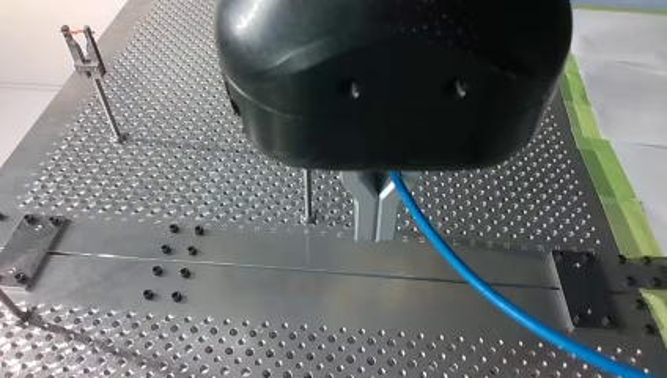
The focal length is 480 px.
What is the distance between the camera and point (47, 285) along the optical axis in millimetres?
518

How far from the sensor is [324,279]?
53.5 centimetres

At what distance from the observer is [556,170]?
661 mm

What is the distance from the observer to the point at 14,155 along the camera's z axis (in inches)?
25.62

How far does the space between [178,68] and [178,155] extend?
214 millimetres

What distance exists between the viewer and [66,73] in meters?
1.789

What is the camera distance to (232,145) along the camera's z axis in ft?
2.222

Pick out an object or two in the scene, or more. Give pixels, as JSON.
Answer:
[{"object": "blue cable", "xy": [439, 244]}]

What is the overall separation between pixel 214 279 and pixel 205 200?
0.121 metres

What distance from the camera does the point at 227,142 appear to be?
0.680m

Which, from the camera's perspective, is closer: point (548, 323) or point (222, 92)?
point (548, 323)

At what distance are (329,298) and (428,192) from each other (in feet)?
0.675

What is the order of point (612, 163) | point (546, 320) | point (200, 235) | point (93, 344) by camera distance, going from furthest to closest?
point (612, 163) → point (200, 235) → point (546, 320) → point (93, 344)

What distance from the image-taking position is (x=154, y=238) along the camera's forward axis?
56.5cm

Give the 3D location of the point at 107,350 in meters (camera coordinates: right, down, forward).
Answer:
(-0.227, 0.144, 0.471)

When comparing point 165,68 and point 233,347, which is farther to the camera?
point 165,68

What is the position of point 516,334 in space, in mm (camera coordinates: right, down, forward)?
(184, 135, 496)

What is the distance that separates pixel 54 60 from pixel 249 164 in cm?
150.2
